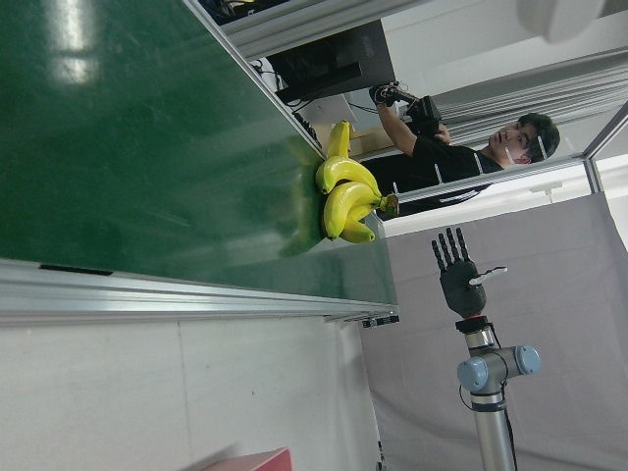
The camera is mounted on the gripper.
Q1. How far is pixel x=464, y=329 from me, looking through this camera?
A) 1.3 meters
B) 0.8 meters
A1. A

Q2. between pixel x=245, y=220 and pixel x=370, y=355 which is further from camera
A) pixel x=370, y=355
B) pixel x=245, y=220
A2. A

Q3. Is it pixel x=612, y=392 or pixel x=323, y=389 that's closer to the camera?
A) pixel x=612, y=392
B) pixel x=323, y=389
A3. B

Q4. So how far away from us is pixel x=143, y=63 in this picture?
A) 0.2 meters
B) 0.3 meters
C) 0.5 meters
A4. B

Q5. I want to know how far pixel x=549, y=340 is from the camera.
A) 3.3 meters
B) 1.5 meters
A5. B

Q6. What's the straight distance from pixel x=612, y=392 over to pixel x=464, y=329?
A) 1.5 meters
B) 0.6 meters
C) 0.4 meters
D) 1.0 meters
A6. B

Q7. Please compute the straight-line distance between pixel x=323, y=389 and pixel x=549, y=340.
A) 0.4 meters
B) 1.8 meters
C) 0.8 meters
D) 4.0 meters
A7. C

